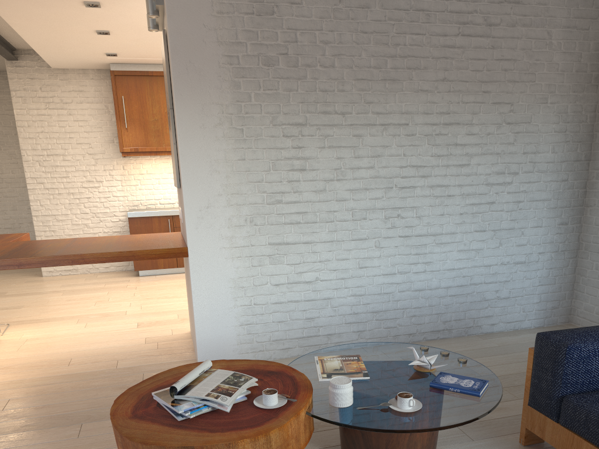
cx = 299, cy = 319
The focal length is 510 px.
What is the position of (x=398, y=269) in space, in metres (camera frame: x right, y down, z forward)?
(0.78, -0.40, 4.03)

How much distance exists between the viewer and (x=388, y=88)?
364cm

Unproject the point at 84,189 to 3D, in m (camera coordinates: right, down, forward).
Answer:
(-3.10, -1.88, 7.34)

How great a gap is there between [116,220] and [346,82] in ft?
16.6

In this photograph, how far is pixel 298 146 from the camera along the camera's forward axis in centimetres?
358

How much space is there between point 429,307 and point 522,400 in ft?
4.06

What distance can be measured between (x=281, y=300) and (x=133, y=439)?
2060 millimetres

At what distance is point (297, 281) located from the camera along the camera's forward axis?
3843mm

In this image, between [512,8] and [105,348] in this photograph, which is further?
[105,348]

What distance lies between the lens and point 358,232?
3.86 metres

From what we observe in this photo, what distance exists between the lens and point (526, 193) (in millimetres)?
4152

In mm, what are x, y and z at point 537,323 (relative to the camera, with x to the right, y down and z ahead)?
(2113, 36, 4531)

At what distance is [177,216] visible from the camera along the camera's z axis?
720 centimetres

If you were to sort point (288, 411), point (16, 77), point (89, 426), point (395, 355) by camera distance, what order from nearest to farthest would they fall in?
1. point (288, 411)
2. point (395, 355)
3. point (89, 426)
4. point (16, 77)

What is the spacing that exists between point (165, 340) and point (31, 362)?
3.48ft

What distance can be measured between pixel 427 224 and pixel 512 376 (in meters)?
1.32

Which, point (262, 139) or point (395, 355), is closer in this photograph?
point (395, 355)

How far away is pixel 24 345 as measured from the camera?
14.7 feet

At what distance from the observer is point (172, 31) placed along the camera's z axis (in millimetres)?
3190

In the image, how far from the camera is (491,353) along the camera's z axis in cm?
396

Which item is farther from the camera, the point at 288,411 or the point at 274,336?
the point at 274,336

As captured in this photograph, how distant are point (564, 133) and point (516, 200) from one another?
64cm

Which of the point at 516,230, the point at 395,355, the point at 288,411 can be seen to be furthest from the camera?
the point at 516,230
